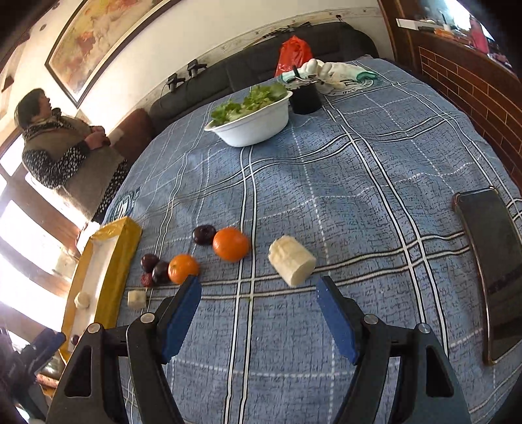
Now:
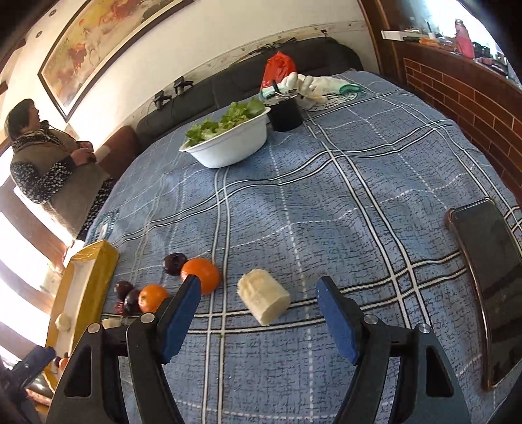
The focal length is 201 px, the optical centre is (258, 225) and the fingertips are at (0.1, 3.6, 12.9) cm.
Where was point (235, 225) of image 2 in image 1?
[261, 199]
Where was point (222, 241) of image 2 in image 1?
[250, 213]
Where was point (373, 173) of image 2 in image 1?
[388, 156]
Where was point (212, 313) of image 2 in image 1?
[241, 279]
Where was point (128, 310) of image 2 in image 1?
[155, 281]
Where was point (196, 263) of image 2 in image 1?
[225, 233]
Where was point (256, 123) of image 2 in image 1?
[280, 106]
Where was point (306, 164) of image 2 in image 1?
[327, 145]
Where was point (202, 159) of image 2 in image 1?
[227, 138]
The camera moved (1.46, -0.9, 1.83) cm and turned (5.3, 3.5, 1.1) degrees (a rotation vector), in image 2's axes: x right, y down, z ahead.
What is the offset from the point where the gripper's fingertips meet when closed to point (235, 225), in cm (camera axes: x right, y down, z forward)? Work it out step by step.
In image 1: (261, 199)
Lens distortion: too large to triangulate
Estimated depth ≈ 22.0 cm
Right of the camera = (x - centre x) · depth / focal length = (235 - 258) · 22.0 / 201 = -2.5 cm
Down from the camera = (y - centre y) · depth / focal length = (225 - 225) · 22.0 / 201 = 0.0 cm
Offset = (right, down, depth) - fingertips = (-2.5, 0.0, 22.0) - (0.1, 3.6, 12.9) = (-2.6, -3.6, 9.1) cm
Between the fingers? no
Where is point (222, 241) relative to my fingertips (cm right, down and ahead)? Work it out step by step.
In image 1: (250, 213)
Lens distortion: small
Corrected for the turn = (250, 213) rotated by (-5.3, -3.5, -1.1) degrees = (238, 232)
Disparity in x = 238 - 222 = 16 px
Pixels from centre = 238 - 258 = -20 px
Depth = (focal length · move right - pixels from centre · move ahead) / disparity = (201 · 1.46 - (-20) · 1.83) / 16 = (293.46 - (-36.6)) / 16 = 330.06 / 16 = 20.6 cm
Right of the camera = (x - centre x) · depth / focal length = (222 - 258) · 20.6 / 201 = -3.7 cm
Down from the camera = (y - centre y) · depth / focal length = (241 - 225) · 20.6 / 201 = 1.6 cm
Offset = (right, down, depth) - fingertips = (-3.7, 1.6, 20.6) - (0.1, 3.6, 12.9) = (-3.8, -2.0, 7.7) cm
Between the fingers? no
